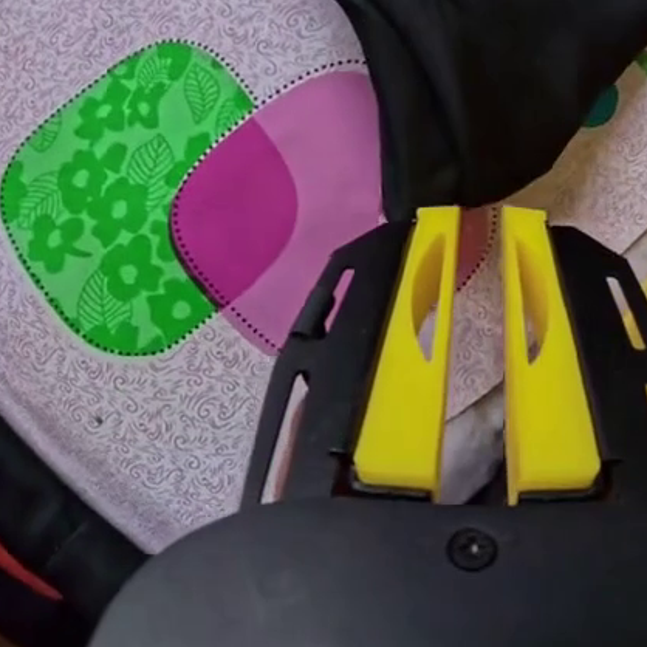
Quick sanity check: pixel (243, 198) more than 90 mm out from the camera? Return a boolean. true
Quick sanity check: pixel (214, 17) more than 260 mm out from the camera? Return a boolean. false
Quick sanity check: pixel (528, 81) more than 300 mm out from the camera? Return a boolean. false
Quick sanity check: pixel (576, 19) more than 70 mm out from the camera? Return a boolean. true
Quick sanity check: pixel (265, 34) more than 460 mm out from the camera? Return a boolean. false
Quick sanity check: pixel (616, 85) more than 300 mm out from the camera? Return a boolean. false
